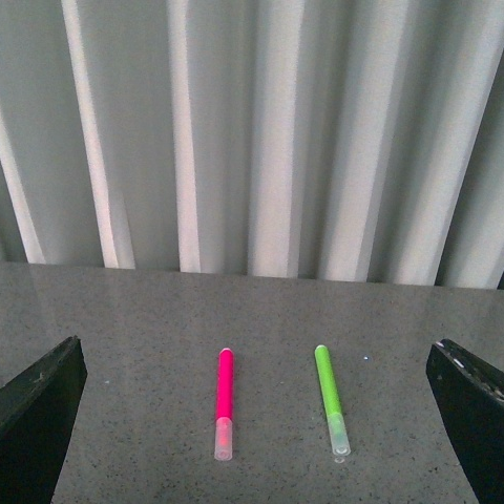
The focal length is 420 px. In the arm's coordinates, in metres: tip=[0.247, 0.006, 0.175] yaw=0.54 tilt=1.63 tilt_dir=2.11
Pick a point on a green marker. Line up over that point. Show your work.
Green marker: pixel (332, 413)
Where the gripper would land: below the picture
Offset right in the picture ~ 0.099 m
Offset up in the picture ~ 0.215 m
Picture right, in the arm's axes = (cos(yaw), sin(yaw)) = (cos(0.54), sin(0.54)) = (0.858, 0.514)
Picture up, in the arm's axes = (-sin(yaw), cos(yaw)) = (-0.514, 0.858)
Move = offset right * picture right + offset up * picture up = 0.099 * (0.858, 0.514) + 0.215 * (-0.514, 0.858) = (-0.026, 0.235) m
Goal = tip + move = (0.247, 0.006) + (-0.026, 0.235) = (0.221, 0.241) m
Length of the move = sqrt((-0.026)**2 + 0.235**2) = 0.236 m
Lined up already (within 0.02 m)? 0.236 >= 0.02, so no
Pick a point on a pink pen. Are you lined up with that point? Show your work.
Pink pen: pixel (224, 415)
Where the gripper would land: below the picture
Offset right in the picture ~ -0.006 m
Offset up in the picture ~ 0.211 m
Picture right, in the arm's axes = (cos(yaw), sin(yaw)) = (cos(0.54), sin(0.54)) = (0.858, 0.514)
Picture up, in the arm's axes = (-sin(yaw), cos(yaw)) = (-0.514, 0.858)
Move = offset right * picture right + offset up * picture up = -0.006 * (0.858, 0.514) + 0.211 * (-0.514, 0.858) = (-0.114, 0.178) m
Goal = tip + move = (0.247, 0.006) + (-0.114, 0.178) = (0.133, 0.184) m
Length of the move = sqrt((-0.114)**2 + 0.178**2) = 0.211 m
Lined up (within 0.02 m)? 0.211 >= 0.02, so no
